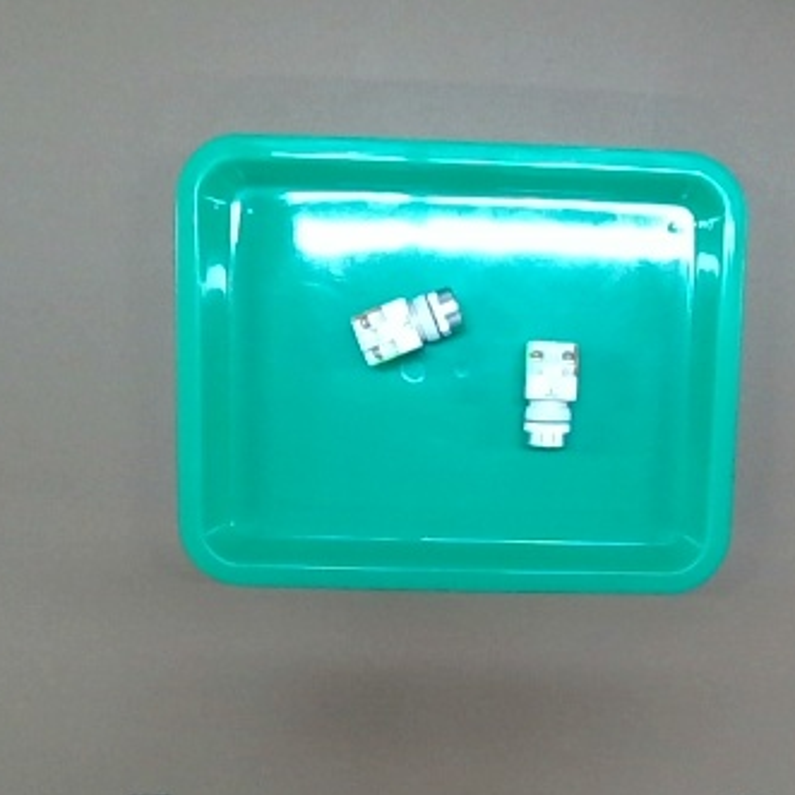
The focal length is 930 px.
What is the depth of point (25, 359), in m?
0.566
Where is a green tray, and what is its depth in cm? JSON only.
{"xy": [330, 469], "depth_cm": 58.2}
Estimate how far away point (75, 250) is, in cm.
55.9
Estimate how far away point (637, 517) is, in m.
0.595
